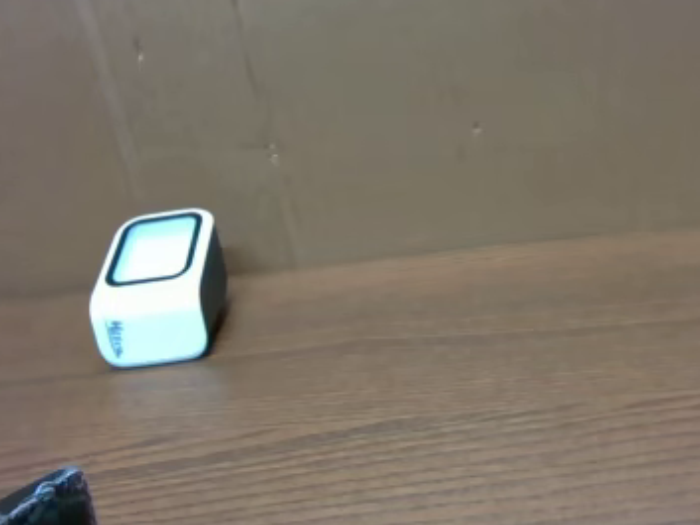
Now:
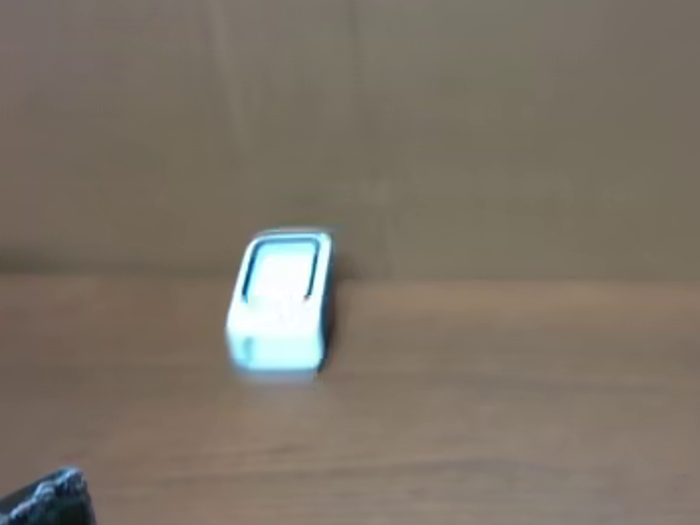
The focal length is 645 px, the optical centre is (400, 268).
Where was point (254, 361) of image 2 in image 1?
[125, 355]
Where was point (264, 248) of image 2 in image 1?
[135, 230]
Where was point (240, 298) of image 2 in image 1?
[105, 283]
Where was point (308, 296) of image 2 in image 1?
[186, 269]
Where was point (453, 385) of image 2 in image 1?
[363, 353]
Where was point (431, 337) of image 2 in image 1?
[338, 313]
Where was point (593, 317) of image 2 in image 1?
[520, 274]
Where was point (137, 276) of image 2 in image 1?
[3, 300]
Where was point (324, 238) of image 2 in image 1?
[206, 212]
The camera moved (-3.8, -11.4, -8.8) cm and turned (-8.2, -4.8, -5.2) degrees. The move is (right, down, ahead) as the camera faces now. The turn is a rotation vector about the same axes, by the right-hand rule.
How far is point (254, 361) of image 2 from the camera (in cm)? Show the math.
In image 1: (125, 355)
Lens distortion: small
Corrected for the turn = (125, 355) rotated by (8.2, 4.8, 5.2) degrees = (186, 239)
Parallax in y = 239 − 361 = -122 px
Pixels from centre = 239 − 268 = -29 px
Depth = (focal length × move down − pixels from centre × move ahead) ÷ parallax = (645 × (-11.4) − (-29) × (-8.8)) ÷ (-122) = (-7353 − 255.2) ÷ (-122) = -7608.2 ÷ (-122) = 62.4 cm
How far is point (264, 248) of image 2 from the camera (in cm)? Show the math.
In image 1: (135, 230)
Lens distortion: small
Corrected for the turn = (135, 230) rotated by (8.2, 4.8, 5.2) degrees = (200, 117)
Parallax in y = 117 − 248 = -131 px
Pixels from centre = 117 − 268 = -151 px
Depth = (focal length × move down − pixels from centre × move ahead) ÷ parallax = (645 × (-11.4) − (-151) × (-8.8)) ÷ (-131) = (-7353 − 1328.8) ÷ (-131) = -8681.8 ÷ (-131) = 66.3 cm
